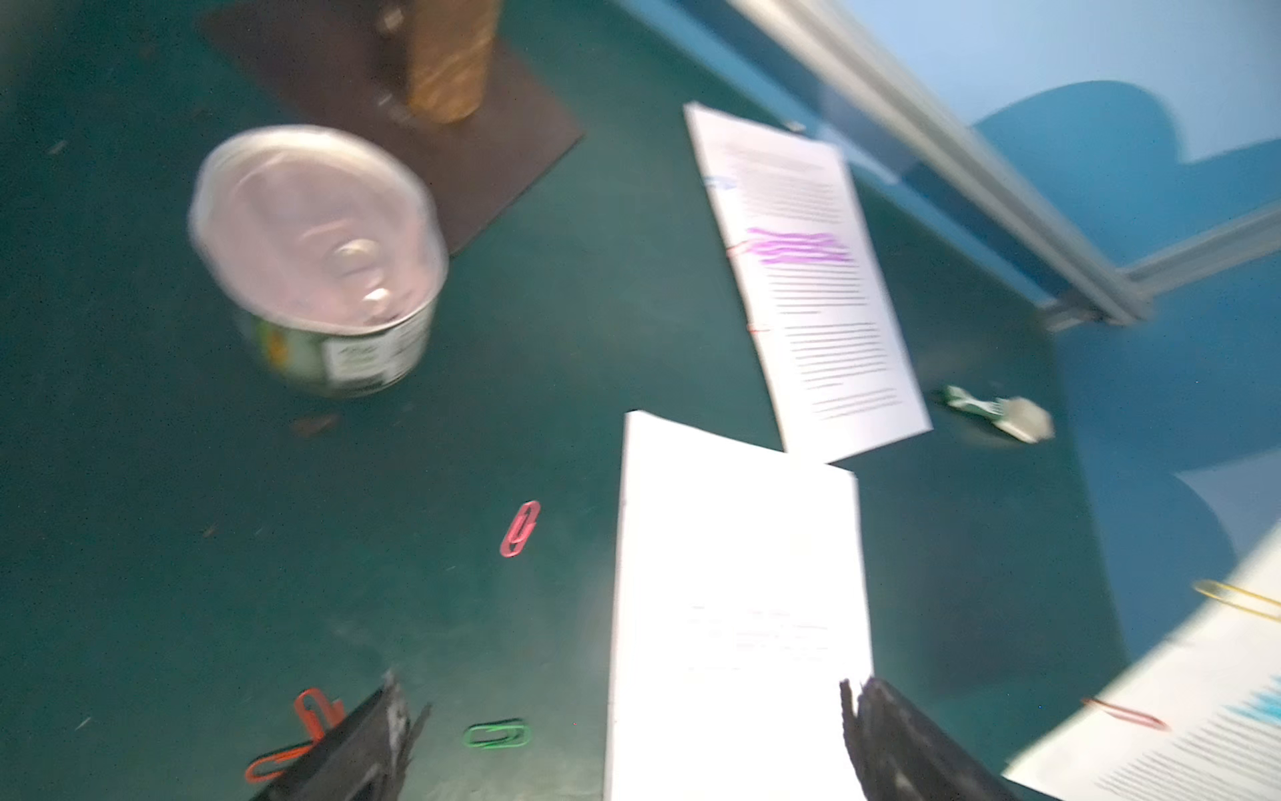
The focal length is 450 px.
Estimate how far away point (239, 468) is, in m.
0.179
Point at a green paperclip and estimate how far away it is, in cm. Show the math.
Position in the image: (504, 732)
Edge pixels: (463, 739), (529, 731)
Apparent size = sqrt((529 - 463)^2 + (739 - 731)^2) = 66 px
Physical size ≈ 2.9 cm
Depth = focal length * physical size / apparent size = 450 * 2.9 / 66 = 19.8 cm
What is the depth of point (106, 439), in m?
0.162
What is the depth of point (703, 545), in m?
0.281
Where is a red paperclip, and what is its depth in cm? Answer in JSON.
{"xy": [522, 526], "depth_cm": 22.9}
